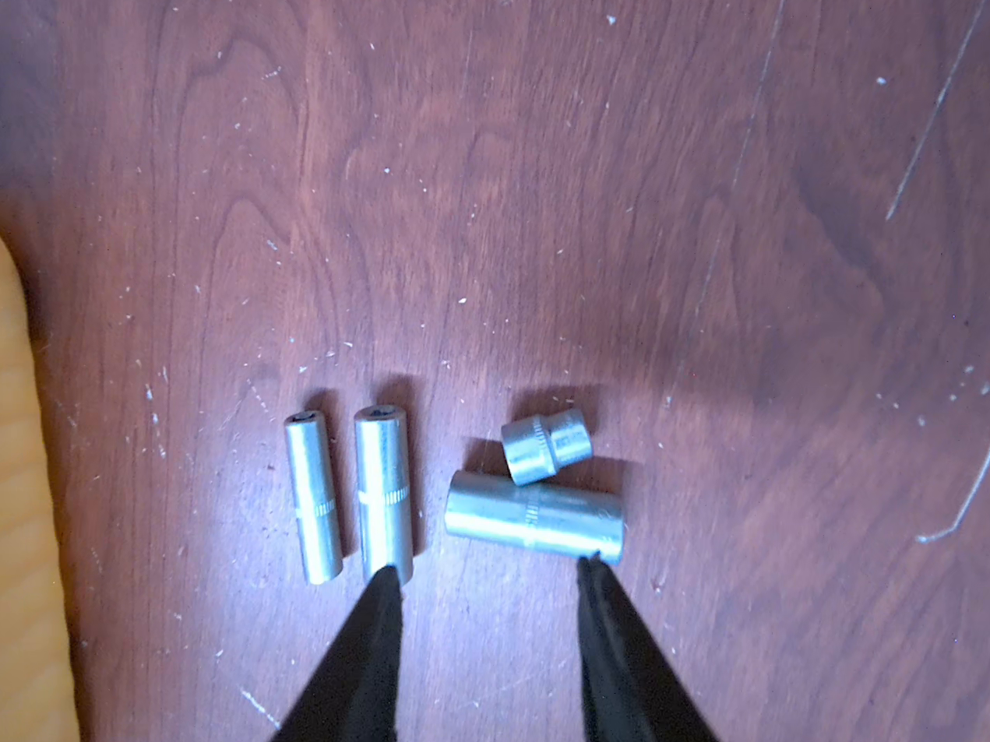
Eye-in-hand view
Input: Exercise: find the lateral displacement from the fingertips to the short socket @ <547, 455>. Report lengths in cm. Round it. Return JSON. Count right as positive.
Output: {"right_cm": 1}
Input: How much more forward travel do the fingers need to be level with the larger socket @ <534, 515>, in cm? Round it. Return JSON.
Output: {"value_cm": 4}
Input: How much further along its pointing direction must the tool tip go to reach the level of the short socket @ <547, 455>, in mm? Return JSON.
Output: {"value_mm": 42}
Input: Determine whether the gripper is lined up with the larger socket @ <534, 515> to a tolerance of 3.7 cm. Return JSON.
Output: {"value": true}
